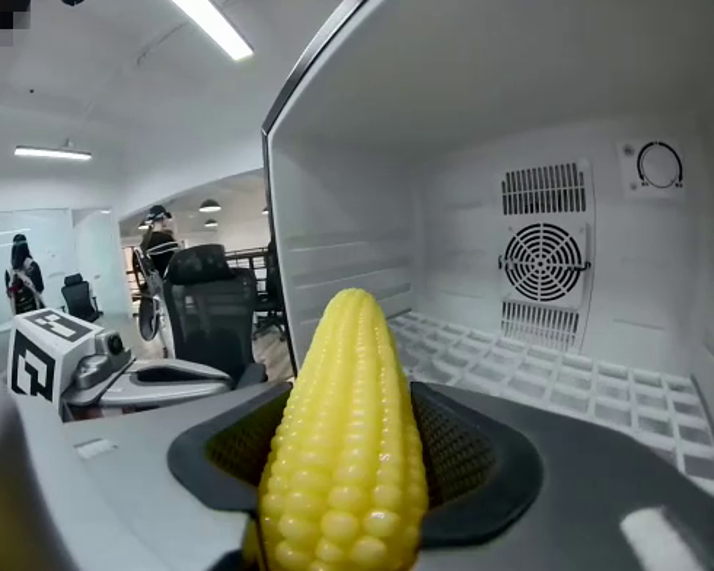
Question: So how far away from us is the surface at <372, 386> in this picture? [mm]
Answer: 90mm.

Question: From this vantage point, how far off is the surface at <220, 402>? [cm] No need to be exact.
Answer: 7cm.

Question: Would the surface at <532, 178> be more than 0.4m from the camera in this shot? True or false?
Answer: False.

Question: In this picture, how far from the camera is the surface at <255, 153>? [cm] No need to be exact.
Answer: 263cm.

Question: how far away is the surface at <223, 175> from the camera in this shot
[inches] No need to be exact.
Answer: 107in.

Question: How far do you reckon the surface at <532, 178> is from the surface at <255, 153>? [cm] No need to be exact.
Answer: 342cm.

